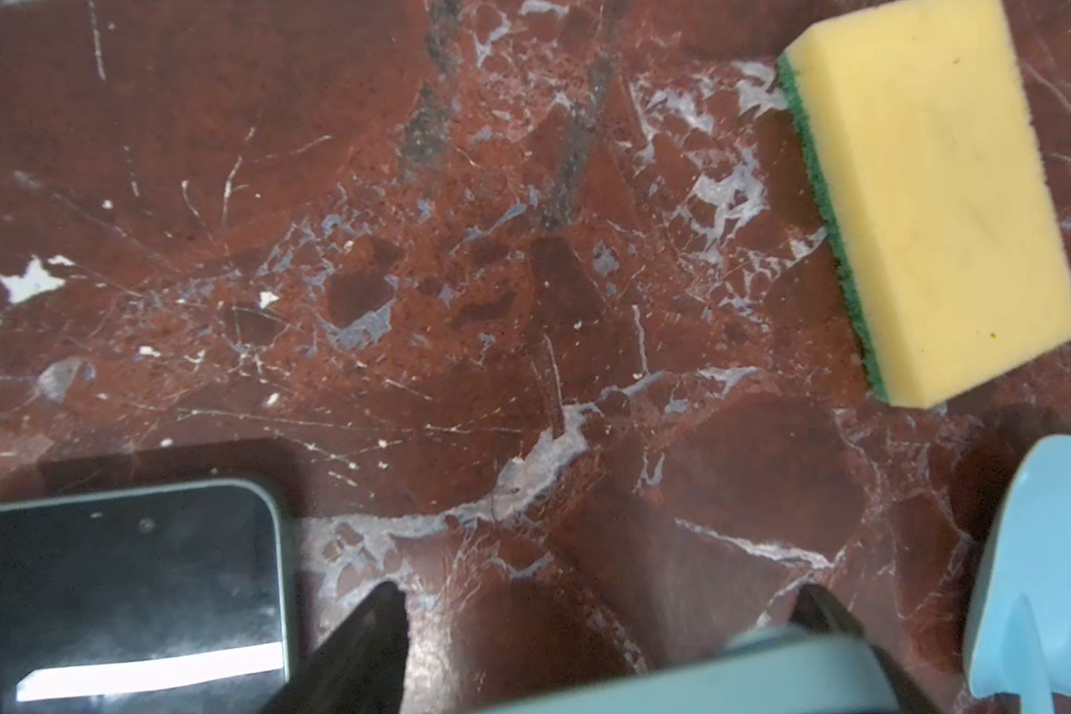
Q1. how long is the sponge actually, not in the image
Give it in centimetres. Tell me briefly.
A1. Maybe 11.3 cm.

Q2. Width of the sponge please. Give it in centimetres. Tell me briefly.
A2. 7.2 cm or so.

Q3. what is distance of the blue scoop to the camera
Give it in centimetres. Answer in a sentence.
A3. It's 17.7 cm away.

Q4. Check which of the phone and the sponge is farther from the camera. Answer in a sentence.
A4. The sponge is more distant.

